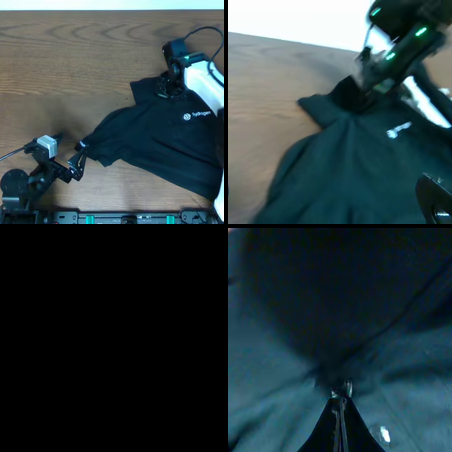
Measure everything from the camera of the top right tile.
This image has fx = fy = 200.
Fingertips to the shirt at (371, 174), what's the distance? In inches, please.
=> Roughly 11 inches.
